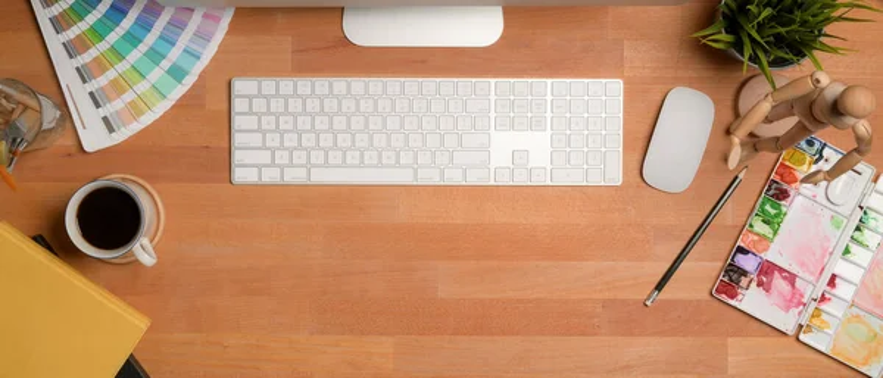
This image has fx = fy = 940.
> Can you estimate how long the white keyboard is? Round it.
That's around 0.41 m.
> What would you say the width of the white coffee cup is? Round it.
0.09 m wide.
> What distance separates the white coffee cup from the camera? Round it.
The depth is 0.95 m.
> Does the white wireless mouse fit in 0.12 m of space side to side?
yes
